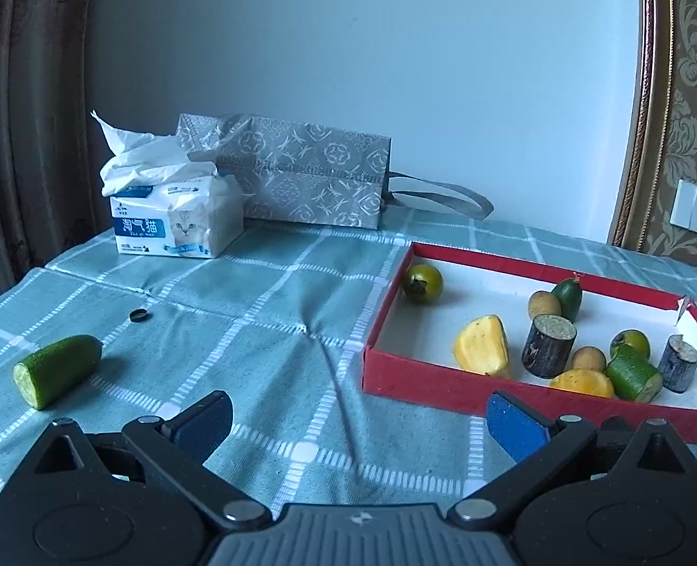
Query: For this image, determine the depth of the surface at (58, 307).
Result: Around 29.5 centimetres.
Query: How far off is the surface at (584, 268) from whoever took this picture?
Result: Around 45.2 centimetres.
Query: Verify: the surface at (546, 343) has smaller depth from the camera than the surface at (676, 180). Yes or no?
Result: Yes.
Query: Find the depth of the surface at (241, 151).
Result: Around 47.2 centimetres.
Query: depth from camera for the surface at (430, 47)
Result: Around 63.9 centimetres.
Query: Between the surface at (584, 268) and the surface at (365, 117), how far is it?
Result: Around 49.4 centimetres.
Query: Does the gap between the lens and the surface at (365, 117) exceed 50 centimetres? Yes or no?
Result: Yes.
